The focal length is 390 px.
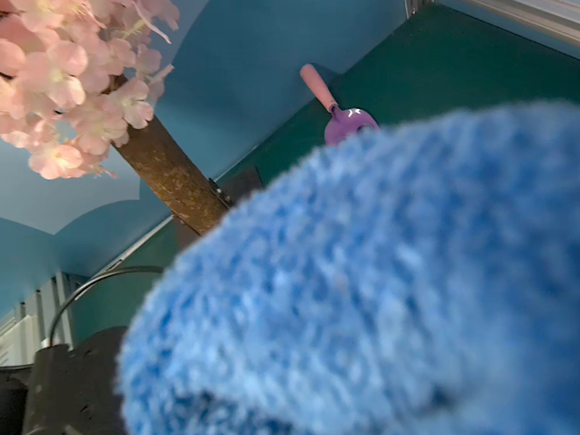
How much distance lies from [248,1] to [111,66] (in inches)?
12.11

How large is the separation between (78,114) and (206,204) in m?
0.188

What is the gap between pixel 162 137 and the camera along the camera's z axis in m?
0.387

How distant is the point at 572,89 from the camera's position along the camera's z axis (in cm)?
47.6

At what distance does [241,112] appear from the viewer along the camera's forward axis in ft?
2.027

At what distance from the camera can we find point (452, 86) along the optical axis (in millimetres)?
548

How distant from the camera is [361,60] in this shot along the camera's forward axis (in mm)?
649

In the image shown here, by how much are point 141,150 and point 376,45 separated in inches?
18.35

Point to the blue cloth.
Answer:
(477, 316)

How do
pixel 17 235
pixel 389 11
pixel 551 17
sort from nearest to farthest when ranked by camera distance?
pixel 551 17 < pixel 17 235 < pixel 389 11

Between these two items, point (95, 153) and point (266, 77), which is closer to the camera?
point (95, 153)

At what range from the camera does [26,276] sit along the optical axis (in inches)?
23.71

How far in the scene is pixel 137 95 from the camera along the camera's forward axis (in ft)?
1.014

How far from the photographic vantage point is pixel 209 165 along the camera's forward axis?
2.110 feet

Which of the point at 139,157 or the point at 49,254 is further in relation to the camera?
the point at 49,254

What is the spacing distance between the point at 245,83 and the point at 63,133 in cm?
33.6

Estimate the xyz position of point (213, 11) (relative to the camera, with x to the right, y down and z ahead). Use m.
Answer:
(-0.104, -0.259, 0.512)

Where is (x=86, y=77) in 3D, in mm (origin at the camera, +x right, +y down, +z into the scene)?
(-144, -92, 267)
